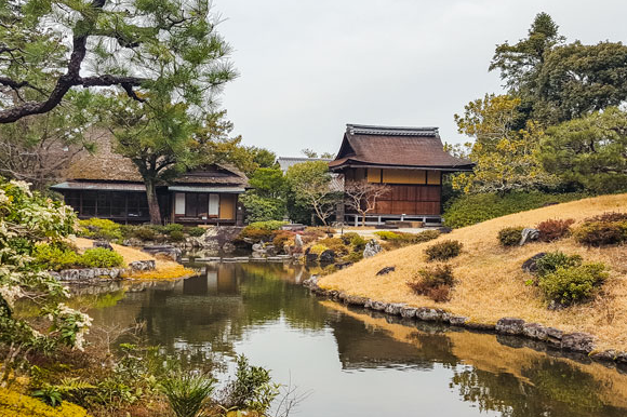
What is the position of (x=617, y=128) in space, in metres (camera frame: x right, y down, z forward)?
(9.88, -2.61, 17.85)

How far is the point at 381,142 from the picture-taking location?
136 ft

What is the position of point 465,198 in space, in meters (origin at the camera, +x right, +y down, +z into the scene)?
(10.38, -0.70, 37.52)

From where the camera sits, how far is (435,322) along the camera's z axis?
13.7 m

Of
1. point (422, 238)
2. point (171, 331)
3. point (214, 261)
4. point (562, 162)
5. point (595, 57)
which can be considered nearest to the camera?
point (171, 331)

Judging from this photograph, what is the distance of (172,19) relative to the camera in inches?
323

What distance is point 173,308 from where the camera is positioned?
1452 cm

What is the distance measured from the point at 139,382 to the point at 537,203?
29.7m

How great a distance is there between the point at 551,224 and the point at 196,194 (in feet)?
92.2

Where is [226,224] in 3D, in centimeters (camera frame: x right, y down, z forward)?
(-642, 116, 4036)

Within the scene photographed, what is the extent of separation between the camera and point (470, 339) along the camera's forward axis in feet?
39.3

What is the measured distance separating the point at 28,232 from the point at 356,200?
109 feet

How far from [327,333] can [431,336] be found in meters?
2.35

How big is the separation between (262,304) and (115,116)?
6.68 m

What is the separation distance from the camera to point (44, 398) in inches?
194

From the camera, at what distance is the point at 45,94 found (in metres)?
9.66

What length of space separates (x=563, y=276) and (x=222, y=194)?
30238mm

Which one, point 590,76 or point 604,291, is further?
point 590,76

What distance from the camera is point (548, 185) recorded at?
32169 mm

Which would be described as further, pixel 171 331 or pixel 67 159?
pixel 67 159

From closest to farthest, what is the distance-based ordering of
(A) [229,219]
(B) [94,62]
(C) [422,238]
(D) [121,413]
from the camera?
(D) [121,413] → (B) [94,62] → (C) [422,238] → (A) [229,219]

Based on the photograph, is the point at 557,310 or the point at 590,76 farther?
the point at 590,76

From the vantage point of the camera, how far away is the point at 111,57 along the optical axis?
8500 millimetres
